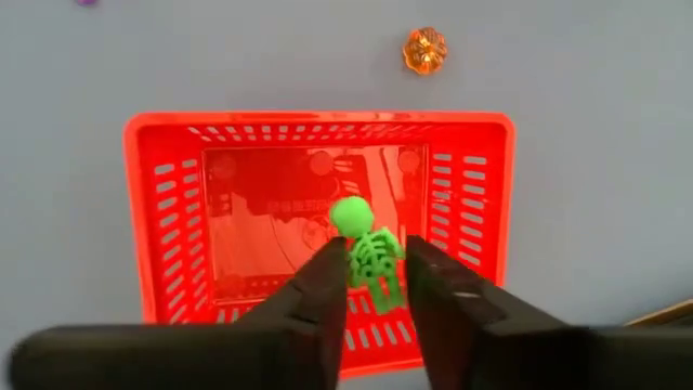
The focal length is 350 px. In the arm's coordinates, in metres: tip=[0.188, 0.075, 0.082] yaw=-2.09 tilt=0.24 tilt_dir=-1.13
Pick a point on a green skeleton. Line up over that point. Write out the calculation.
Green skeleton: pixel (368, 248)
Spot straight below the gripper: (379, 253)
Error right in the picture ≈ -0.005 m
Error up in the picture ≈ 0.003 m
Picture right, in the arm's axes = (cos(yaw), sin(yaw)) = (cos(-2.09), sin(-2.09)) = (-0.496, -0.868)
Picture up, in the arm's axes = (-sin(yaw), cos(yaw)) = (0.868, -0.496)
Move = error right * picture right + error up * picture up = -0.005 * (-0.496, -0.868) + 0.003 * (0.868, -0.496) = (0.005, 0.003) m
New position = tip + move = (0.188, 0.075) + (0.005, 0.003) = (0.193, 0.078) m
Length of the move = sqrt(0.005^2 + 0.003^2) = 0.006 m
Already lined up (within 0.02 m)? 0.006 < 0.02, so yes
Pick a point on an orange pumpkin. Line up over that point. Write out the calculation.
Orange pumpkin: pixel (426, 49)
Spot straight below the gripper: (379, 253)
Error right in the picture ≈ 0.045 m
Error up in the picture ≈ 0.082 m
Picture right, in the arm's axes = (cos(yaw), sin(yaw)) = (cos(-2.09), sin(-2.09)) = (-0.496, -0.868)
Picture up, in the arm's axes = (-sin(yaw), cos(yaw)) = (0.868, -0.496)
Move = error right * picture right + error up * picture up = 0.045 * (-0.496, -0.868) + 0.082 * (0.868, -0.496) = (0.049, -0.080) m
New position = tip + move = (0.188, 0.075) + (0.049, -0.080) = (0.237, -0.005) m
Length of the move = sqrt(0.049^2 + (-0.080)^2) = 0.094 m
Already lined up (within 0.02 m)? 0.094 >= 0.02, so no
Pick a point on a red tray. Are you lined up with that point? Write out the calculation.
Red tray: pixel (162, 217)
Spot straight below the gripper: (379, 253)
Error right in the picture ≈ -0.078 m
Error up in the picture ≈ 0.004 m
Picture right, in the arm's axes = (cos(yaw), sin(yaw)) = (cos(-2.09), sin(-2.09)) = (-0.496, -0.868)
Picture up, in the arm's axes = (-sin(yaw), cos(yaw)) = (0.868, -0.496)
Move = error right * picture right + error up * picture up = -0.078 * (-0.496, -0.868) + 0.004 * (0.868, -0.496) = (0.042, 0.066) m
New position = tip + move = (0.188, 0.075) + (0.042, 0.066) = (0.230, 0.141) m
Length of the move = sqrt(0.042^2 + 0.066^2) = 0.078 m
Lined up (within 0.02 m)? 0.078 >= 0.02, so no
